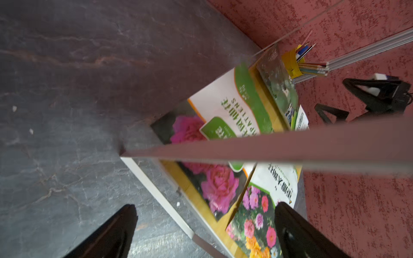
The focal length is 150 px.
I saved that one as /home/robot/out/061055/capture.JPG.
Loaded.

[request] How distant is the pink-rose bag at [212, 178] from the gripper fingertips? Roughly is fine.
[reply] approx. 37 millimetres
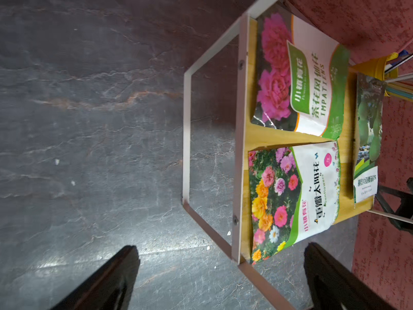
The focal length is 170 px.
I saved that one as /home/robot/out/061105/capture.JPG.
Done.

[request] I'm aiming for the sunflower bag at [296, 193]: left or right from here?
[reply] right
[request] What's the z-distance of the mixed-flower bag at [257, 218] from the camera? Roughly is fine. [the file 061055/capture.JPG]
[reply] approx. 159 millimetres
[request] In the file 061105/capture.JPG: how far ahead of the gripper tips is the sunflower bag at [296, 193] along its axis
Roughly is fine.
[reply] approx. 84 millimetres
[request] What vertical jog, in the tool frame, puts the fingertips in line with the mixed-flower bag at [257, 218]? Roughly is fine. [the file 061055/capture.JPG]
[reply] down: 67 millimetres
